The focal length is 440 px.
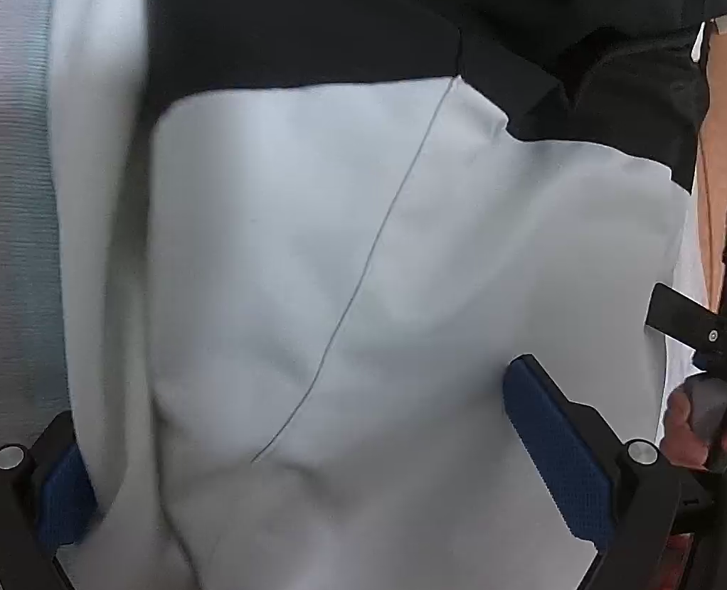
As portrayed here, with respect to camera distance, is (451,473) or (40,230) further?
(451,473)

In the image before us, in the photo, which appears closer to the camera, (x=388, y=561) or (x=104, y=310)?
(x=104, y=310)

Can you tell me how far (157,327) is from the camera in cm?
8.0

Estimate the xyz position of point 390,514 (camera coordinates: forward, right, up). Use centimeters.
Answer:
(10.5, 0.8, -5.8)

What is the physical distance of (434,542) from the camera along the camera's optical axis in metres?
0.11

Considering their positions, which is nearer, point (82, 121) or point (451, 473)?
point (82, 121)

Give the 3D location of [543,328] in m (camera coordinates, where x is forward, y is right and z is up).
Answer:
(0.122, 0.053, -0.011)

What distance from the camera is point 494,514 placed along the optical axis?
0.11 metres

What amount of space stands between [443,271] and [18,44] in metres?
0.13

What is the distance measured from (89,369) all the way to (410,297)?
7.5 centimetres

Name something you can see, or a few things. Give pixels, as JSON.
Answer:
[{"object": "large black-and-white jacket", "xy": [331, 242]}]

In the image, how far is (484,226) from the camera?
0.386 ft

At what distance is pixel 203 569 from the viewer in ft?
0.29

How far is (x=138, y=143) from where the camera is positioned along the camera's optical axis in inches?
3.08

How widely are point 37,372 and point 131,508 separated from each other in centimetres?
4.0

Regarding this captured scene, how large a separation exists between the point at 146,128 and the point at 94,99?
0.01 m

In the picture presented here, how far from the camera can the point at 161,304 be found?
0.08 metres

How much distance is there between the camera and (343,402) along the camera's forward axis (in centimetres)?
10.5
